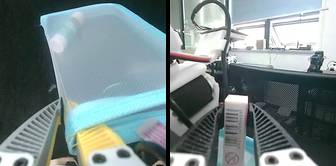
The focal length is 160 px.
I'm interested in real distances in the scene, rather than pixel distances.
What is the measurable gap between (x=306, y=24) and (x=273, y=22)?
0.70 metres

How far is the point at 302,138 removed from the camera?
1.438 ft

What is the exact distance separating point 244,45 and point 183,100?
374.0cm

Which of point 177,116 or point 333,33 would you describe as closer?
point 177,116

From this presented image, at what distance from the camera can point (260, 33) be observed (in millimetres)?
3384

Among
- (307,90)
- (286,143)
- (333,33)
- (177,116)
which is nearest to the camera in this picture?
(286,143)

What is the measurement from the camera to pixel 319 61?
4.342 feet

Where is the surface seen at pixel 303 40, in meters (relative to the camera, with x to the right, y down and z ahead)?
(0.845, -0.714, 2.687)

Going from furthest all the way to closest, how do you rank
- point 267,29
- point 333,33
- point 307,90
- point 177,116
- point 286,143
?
point 267,29 > point 333,33 > point 307,90 > point 177,116 > point 286,143

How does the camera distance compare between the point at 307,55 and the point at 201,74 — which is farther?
the point at 307,55

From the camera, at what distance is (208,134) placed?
0.09 metres

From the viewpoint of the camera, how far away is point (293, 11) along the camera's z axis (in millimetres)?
2695

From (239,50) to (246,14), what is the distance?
830 mm

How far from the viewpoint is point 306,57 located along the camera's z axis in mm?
2645

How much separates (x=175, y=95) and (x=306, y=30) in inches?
110.72

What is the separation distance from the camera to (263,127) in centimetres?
9.9

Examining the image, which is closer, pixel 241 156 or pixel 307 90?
pixel 241 156

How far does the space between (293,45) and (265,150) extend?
2940 mm

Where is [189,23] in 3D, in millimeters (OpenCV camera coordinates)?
(-1331, -1245, 3230)

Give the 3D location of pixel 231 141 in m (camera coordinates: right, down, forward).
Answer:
(-0.018, 0.047, 0.126)

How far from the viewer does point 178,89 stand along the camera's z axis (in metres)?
0.12

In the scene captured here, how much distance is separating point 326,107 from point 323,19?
231.9 centimetres

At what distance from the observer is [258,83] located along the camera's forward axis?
0.49 m
